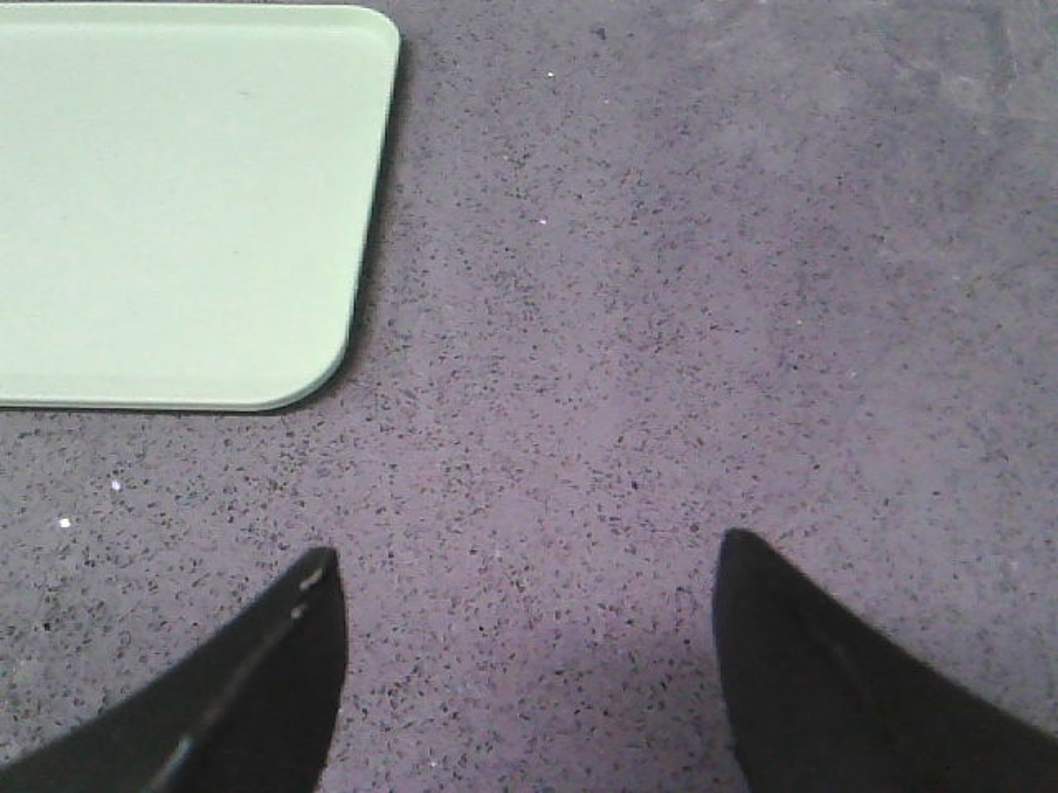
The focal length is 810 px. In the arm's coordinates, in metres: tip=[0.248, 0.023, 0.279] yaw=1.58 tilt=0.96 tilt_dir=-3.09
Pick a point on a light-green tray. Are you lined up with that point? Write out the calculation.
Light-green tray: at (192, 147)
Where the gripper would land, going straight down: (579, 787)
Offset right in the image ≈ -0.182 m
Offset up in the image ≈ 0.294 m
Image right, in the arm's axes = (cos(yaw), sin(yaw)) = (cos(1.58), sin(1.58)) = (-0.009, 1.000)
Image up, in the arm's axes = (-sin(yaw), cos(yaw)) = (-1.000, -0.009)
Move = offset right · image right + offset up · image up = -0.182 · (-0.009, 1.000) + 0.294 · (-1.000, -0.009) = (-0.292, -0.185) m
Goal = tip + move = (0.248, 0.023) + (-0.292, -0.185) = (-0.044, -0.162) m
Distance to move = √((-0.292)² + (-0.185)²) = 0.346 m
Lined up (within 0.02 m)? 0.346 ≥ 0.02, so no
